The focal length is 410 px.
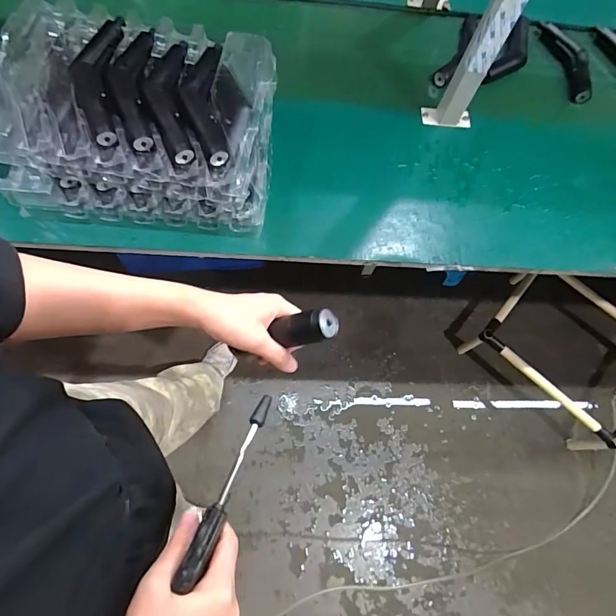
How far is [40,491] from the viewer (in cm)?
28.8

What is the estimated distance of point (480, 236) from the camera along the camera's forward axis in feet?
2.430

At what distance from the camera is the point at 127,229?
673 millimetres

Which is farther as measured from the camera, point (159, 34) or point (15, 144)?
point (159, 34)

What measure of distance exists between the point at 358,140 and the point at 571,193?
0.413 meters

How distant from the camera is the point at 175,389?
2.982 ft

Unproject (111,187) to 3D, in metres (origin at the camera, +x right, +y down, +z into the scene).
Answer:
(-0.303, -0.186, 0.629)

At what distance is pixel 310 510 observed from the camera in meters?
1.194

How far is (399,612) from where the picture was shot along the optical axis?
110.6 cm

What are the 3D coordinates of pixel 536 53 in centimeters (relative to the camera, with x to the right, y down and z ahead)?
(50.9, -56.6, 90.8)

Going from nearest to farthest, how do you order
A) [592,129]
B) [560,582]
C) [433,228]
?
[433,228], [592,129], [560,582]

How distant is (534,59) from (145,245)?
91.9cm

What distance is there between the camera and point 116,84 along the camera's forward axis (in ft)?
1.944

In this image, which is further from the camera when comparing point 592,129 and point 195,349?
point 195,349

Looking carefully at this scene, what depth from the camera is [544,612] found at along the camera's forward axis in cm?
110.5

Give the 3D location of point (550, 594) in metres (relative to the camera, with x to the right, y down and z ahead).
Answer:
(0.667, 0.788, 1.124)

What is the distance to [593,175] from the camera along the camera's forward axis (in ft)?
2.542

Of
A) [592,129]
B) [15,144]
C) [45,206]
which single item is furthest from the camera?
[592,129]

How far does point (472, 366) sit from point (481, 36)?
1008 millimetres

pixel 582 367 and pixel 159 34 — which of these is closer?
pixel 159 34

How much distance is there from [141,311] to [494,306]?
130.5 cm

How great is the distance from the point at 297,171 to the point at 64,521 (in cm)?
63.9

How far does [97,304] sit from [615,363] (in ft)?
5.364
